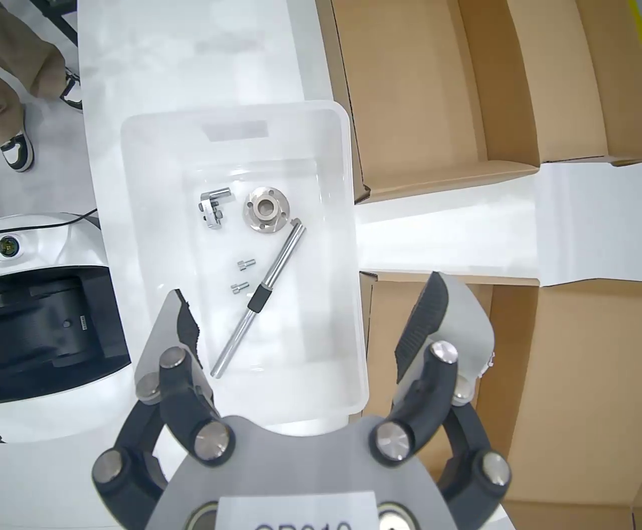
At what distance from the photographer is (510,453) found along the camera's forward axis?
0.292m

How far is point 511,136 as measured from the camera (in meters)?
0.278

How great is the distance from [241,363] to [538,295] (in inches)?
15.16

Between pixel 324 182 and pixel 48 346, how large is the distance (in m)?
0.803

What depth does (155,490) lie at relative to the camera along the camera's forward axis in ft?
0.196

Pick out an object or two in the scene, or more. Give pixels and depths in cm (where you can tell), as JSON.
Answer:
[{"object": "small bracket", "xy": [213, 207], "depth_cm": 29.2}, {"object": "round metal flange", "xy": [267, 209], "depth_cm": 30.4}, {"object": "long steel rod", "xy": [261, 296], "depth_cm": 30.3}, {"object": "clear tray", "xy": [346, 211]}]

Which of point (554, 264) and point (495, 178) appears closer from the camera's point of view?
point (495, 178)

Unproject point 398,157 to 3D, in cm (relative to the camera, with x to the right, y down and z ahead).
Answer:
(11.4, -13.8, 31.5)

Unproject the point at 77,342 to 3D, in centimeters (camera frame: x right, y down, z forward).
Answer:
(-62.2, 21.5, 60.1)

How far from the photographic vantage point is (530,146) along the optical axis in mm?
260

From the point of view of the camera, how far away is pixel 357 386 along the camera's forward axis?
245 mm

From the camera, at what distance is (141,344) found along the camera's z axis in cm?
30.8

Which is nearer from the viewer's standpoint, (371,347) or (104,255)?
(371,347)

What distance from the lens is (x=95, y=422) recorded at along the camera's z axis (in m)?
0.575

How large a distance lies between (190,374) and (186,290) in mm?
261

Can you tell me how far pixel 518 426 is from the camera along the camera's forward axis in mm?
288

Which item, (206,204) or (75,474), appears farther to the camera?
(75,474)

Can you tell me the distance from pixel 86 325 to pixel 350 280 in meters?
0.761
